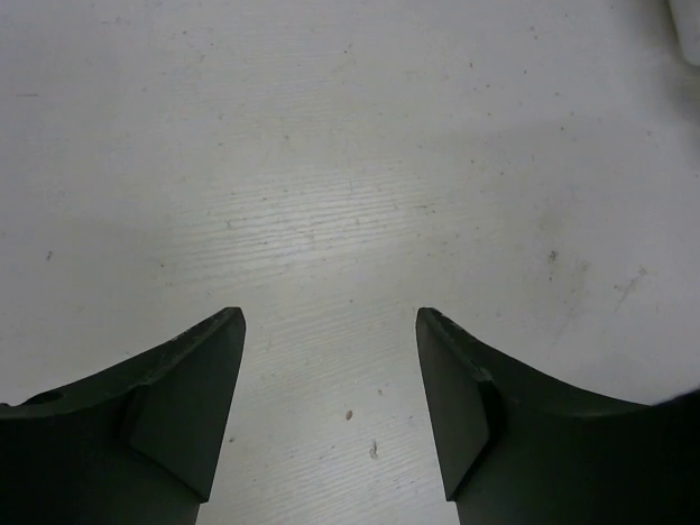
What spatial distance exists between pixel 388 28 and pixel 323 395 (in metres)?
0.26

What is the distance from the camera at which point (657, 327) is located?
1.217ft

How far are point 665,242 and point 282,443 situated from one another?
1.206 feet

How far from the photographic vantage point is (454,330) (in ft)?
0.39

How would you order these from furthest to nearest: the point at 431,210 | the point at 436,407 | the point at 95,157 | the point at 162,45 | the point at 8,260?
1. the point at 431,210
2. the point at 162,45
3. the point at 95,157
4. the point at 8,260
5. the point at 436,407

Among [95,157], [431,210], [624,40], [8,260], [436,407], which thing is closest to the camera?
[436,407]

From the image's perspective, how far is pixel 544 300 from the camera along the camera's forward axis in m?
0.33

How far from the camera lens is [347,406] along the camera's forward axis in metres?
0.27

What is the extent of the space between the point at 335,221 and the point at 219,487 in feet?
0.55

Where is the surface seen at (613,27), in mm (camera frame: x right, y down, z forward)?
(239, -213, 401)

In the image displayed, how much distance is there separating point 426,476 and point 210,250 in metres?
0.20

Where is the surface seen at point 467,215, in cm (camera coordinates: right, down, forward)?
(8.4, -3.3, 31.6)

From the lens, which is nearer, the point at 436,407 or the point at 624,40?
the point at 436,407

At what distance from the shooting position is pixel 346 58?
0.30m

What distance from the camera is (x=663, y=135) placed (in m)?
0.41

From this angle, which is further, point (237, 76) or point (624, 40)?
point (624, 40)

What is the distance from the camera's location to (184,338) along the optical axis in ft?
0.37

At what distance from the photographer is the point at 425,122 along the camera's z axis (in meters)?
0.32

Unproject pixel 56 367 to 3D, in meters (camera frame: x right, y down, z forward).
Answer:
(-0.149, 0.053, 0.216)

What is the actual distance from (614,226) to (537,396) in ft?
1.16

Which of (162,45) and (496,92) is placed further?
(496,92)

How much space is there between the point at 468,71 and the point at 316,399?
0.865 feet

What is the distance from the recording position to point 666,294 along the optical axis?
0.38 m
